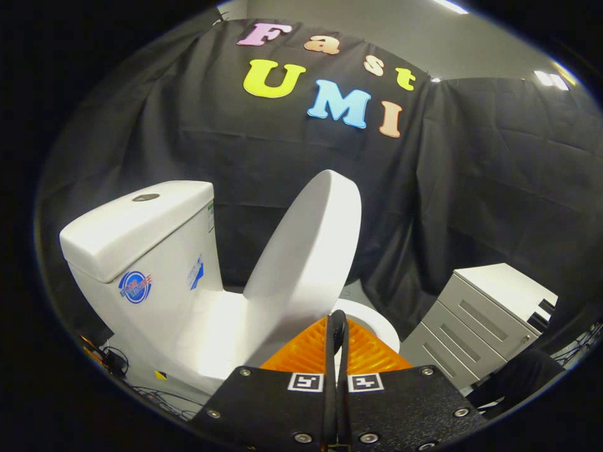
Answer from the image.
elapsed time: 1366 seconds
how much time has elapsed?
1366 seconds
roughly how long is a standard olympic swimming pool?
an olympic swimming pool is 50 metres long.
Compute the depth of pixel (442, 147) in camera coordinates. Reply in plain English.
I'd say 0.988 m.
Which one is less deep in the scene, pixel (450, 199) or pixel (208, 194)? Reply in plain English.
That's pixel (208, 194).
Find the distance between the grey drawer cabinet located at (478, 319) and the camera. Reply in plain English.
I'd estimate 0.328 m.
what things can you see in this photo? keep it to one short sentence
a white toilet, a drawer cabinet, black curtains, colourful letters, some cables and a gripper with orange fingers.
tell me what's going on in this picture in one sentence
a fisheye view from a gripper with orange fingers shows it in front of a white toilet with its lid up, with a drawer cabinet to the right and black curtains behind.
How far does the grey drawer cabinet located at (478, 319) sit from pixel (442, 147)? Reply in plain English.
About 1.170 m.
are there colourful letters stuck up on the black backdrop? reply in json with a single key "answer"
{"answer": "yes"}
